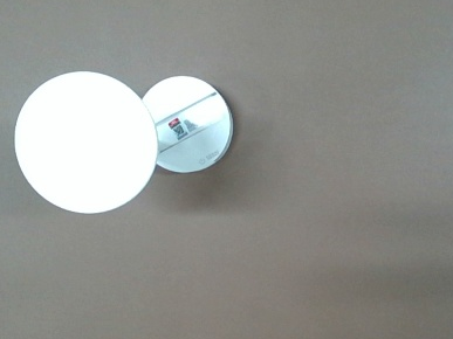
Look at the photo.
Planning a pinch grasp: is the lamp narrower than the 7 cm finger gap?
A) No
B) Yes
A)
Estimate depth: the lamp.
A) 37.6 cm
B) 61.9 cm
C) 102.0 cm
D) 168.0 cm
A)
